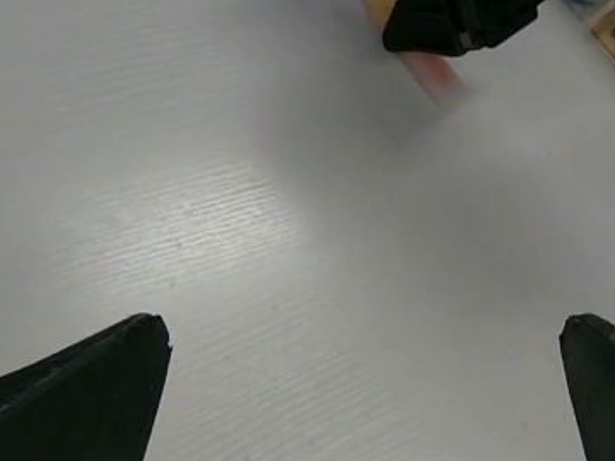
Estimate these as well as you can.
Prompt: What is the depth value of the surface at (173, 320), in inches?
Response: 13.8

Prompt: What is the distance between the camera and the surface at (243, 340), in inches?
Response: 14.1

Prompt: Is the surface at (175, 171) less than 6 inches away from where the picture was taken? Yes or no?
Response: no

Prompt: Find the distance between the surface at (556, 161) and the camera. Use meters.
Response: 0.469

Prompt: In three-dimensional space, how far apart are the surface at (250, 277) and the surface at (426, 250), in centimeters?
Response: 11.3

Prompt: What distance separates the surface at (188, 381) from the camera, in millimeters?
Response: 343

